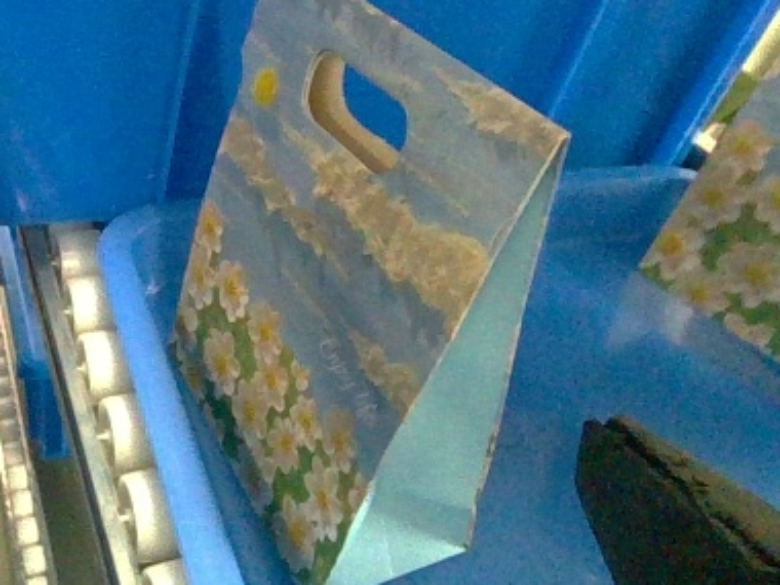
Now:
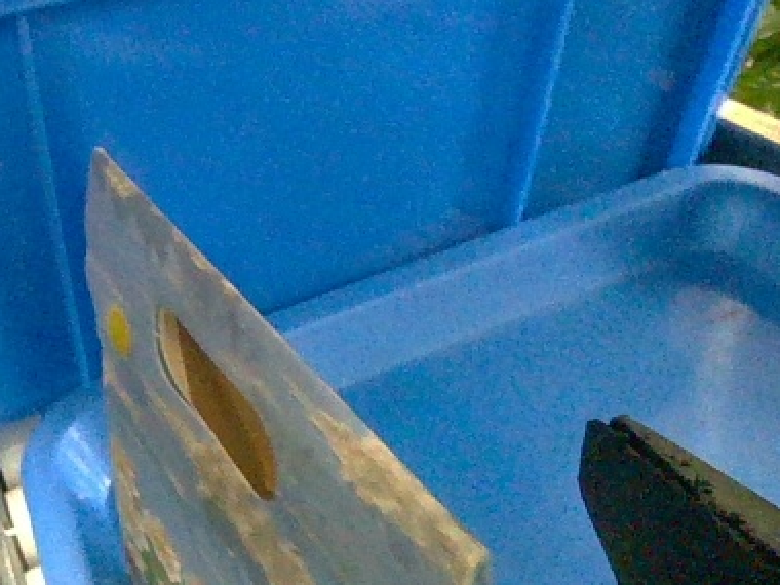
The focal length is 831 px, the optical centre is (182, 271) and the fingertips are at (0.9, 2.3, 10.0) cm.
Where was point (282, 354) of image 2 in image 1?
[436, 56]
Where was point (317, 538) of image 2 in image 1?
[429, 178]
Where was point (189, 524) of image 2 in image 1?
[277, 246]
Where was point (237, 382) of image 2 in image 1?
[386, 86]
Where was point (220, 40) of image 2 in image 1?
out of view
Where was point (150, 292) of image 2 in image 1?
[315, 44]
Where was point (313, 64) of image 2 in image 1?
out of view
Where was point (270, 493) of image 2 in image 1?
[388, 168]
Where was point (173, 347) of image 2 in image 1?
[316, 90]
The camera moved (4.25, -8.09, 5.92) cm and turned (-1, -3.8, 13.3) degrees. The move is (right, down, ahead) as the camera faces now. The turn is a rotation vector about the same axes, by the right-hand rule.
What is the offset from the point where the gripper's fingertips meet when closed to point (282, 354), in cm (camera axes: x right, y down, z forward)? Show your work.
In image 1: (436, 56)
Lens distortion: small
With the camera's turn undone = (436, 56) rotated by (1, 3.8, -13.3) degrees = (439, -25)
Disparity in y = -25 − 354 = -379 px
Pixels from centre = -25 − 271 = -296 px
Depth = (focal length × move down − pixels from centre × move ahead) / disparity = (831 × (-8.09) − (-296) × 5.92) / (-379) = (-6722.79 − (-1752.32)) / (-379) = -4970.47 / (-379) = 13.1 cm
Right of the camera = (x − centre x) × depth / focal length = (282 − 182) × 13.1 / 831 = 1.6 cm
Down from the camera = (y − centre y) × depth / focal length = (354 − 271) × 13.1 / 831 = 1.3 cm
Offset = (right, down, depth) − fingertips = (1.6, 1.3, 13.1) − (0.9, 2.3, 10.0) = (0.7, -1.0, 3.1) cm
Between the fingers? no
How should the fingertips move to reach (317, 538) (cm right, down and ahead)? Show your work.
In image 1: (429, 178)
Lens distortion: small
With the camera's turn undone = (429, 178) rotated by (1, 3.8, -13.3) degrees = (460, 99)
Disparity in y = 99 − 538 = -439 px
Pixels from centre = 99 − 271 = -172 px
Depth = (focal length × move down − pixels from centre × move ahead) / disparity = (831 × (-8.09) − (-172) × 5.92) / (-439) = (-6722.79 − (-1018.24)) / (-439) = -5704.55 / (-439) = 13.0 cm
Right of the camera = (x − centre x) × depth / focal length = (317 − 182) × 13.0 / 831 = 2.1 cm
Down from the camera = (y − centre y) × depth / focal length = (538 − 271) × 13.0 / 831 = 4.2 cm
Offset = (right, down, depth) − fingertips = (2.1, 4.2, 13.0) − (0.9, 2.3, 10.0) = (1.2, 1.9, 3.0) cm
Between the fingers? no
